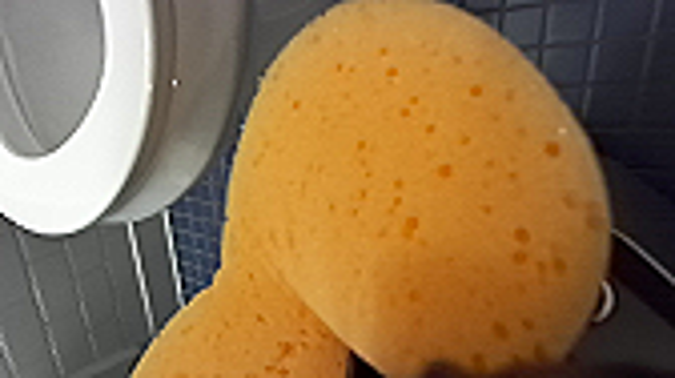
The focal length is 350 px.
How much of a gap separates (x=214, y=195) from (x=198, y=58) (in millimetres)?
703

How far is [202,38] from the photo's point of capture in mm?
242

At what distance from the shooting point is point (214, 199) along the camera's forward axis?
3.004 feet

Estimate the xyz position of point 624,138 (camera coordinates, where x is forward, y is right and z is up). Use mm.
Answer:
(438, 374, 67)

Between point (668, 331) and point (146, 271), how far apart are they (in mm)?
1111

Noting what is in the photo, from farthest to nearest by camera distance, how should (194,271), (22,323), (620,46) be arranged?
(194,271)
(22,323)
(620,46)

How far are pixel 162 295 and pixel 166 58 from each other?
40.66 inches

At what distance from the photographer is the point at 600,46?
0.428 meters

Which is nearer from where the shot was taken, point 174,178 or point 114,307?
point 174,178

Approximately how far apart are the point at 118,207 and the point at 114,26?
149 mm

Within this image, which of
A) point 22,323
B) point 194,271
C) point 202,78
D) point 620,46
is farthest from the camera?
point 194,271

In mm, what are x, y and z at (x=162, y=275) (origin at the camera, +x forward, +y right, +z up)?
(1078, -509, -257)

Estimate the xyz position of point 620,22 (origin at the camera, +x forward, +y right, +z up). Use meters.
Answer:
(0.414, 0.349, 0.202)

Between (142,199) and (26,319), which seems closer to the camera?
(142,199)

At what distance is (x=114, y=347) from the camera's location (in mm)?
963

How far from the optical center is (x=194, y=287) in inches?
42.53

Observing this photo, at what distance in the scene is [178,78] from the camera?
24.2cm

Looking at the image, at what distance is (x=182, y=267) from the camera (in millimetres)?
1086

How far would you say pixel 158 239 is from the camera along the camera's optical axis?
3.463 ft

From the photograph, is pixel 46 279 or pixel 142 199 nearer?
pixel 142 199

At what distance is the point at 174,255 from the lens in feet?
3.566

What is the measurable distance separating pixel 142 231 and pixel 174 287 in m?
0.227

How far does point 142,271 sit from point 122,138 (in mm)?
901
